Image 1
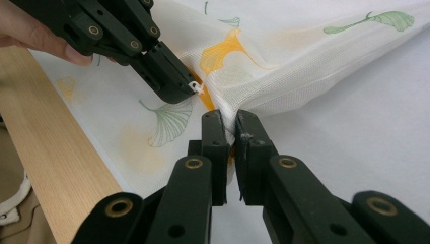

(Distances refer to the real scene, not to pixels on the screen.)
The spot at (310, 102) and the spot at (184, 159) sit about 130 mm from each other.
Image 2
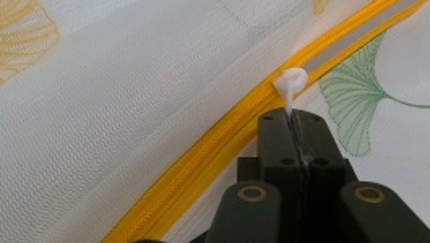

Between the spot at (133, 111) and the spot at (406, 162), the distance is 122 mm.
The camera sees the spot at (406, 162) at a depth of 150 mm.
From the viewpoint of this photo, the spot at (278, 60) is 126 mm away.
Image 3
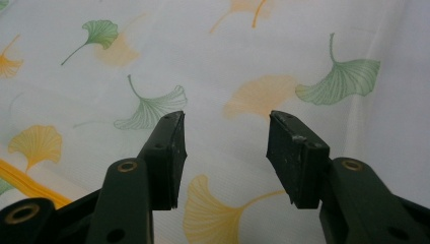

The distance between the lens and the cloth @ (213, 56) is 175 mm.
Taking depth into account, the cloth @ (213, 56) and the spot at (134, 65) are 69 mm apart.
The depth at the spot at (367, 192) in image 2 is 70 mm.
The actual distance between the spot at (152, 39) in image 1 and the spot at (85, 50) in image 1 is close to 38 mm.
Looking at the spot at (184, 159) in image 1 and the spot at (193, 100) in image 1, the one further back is the spot at (193, 100) in image 1.
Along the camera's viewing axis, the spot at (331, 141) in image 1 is 154 mm out.
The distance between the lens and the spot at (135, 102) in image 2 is 100 mm.
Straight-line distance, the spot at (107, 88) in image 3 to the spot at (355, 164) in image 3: 180 mm.
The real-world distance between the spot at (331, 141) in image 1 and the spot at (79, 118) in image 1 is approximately 220 mm.
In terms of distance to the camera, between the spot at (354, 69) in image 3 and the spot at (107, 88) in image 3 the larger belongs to the spot at (107, 88) in image 3.
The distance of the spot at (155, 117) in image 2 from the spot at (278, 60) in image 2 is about 51 mm.
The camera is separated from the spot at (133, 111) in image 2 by 100 mm.
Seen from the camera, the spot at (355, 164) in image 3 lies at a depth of 69 mm.
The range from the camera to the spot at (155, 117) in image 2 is 102 mm.
